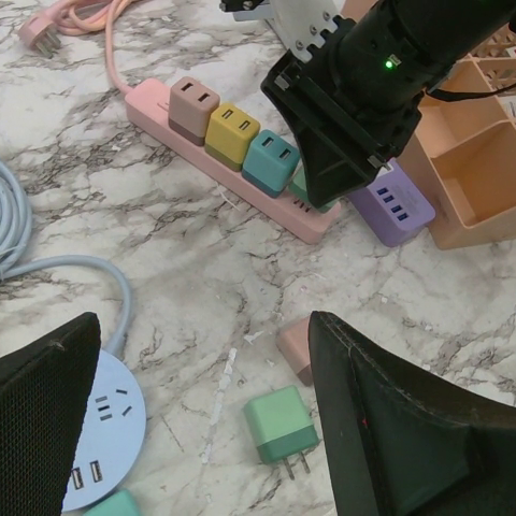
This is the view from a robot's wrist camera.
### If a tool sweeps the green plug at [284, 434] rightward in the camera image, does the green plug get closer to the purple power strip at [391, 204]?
yes

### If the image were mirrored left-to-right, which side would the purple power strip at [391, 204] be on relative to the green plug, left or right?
left

